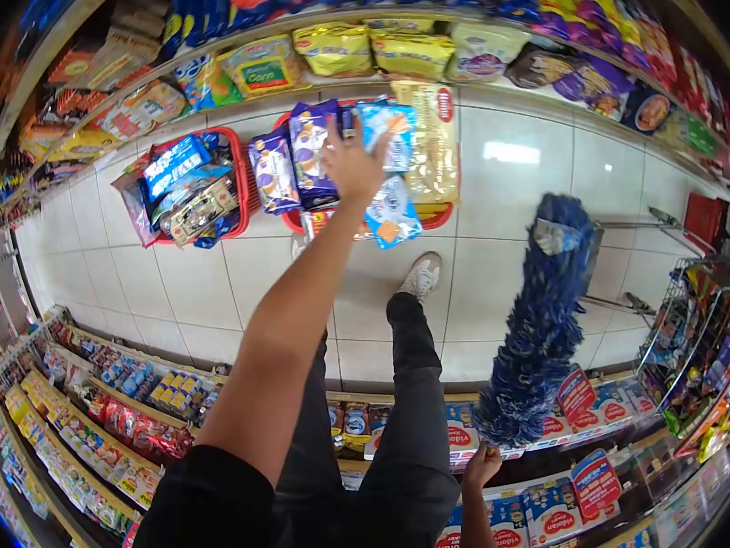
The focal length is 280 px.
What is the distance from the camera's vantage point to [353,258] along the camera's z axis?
903 mm

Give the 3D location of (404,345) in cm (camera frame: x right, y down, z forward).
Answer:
(9.8, 17.9, 68.5)

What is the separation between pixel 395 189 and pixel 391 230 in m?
0.07

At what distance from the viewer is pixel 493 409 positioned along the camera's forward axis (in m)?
0.38

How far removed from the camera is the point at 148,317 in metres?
1.12

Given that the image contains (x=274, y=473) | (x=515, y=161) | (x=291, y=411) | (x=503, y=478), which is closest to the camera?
(x=274, y=473)

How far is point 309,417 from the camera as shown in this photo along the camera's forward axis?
429 mm

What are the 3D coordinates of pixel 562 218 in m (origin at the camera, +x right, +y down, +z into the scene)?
(0.257, -0.073, 0.297)

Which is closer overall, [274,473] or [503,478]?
[274,473]

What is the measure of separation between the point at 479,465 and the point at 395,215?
491 millimetres

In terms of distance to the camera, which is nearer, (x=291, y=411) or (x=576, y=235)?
(x=291, y=411)

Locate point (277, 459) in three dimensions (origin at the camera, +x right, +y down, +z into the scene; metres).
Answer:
(-0.066, 0.139, 0.171)

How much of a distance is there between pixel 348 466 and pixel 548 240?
904mm

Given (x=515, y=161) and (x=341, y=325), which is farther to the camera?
(x=341, y=325)

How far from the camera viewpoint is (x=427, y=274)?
83.3 cm

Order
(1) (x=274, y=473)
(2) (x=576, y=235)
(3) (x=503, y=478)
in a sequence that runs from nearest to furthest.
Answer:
(1) (x=274, y=473) < (2) (x=576, y=235) < (3) (x=503, y=478)

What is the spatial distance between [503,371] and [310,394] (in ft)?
1.05

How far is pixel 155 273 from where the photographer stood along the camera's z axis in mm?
1050

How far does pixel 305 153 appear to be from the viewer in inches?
18.46

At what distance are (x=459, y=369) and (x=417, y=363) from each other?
546mm

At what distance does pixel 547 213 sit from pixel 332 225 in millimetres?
281

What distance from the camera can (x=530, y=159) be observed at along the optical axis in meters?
0.69

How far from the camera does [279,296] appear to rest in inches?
10.59
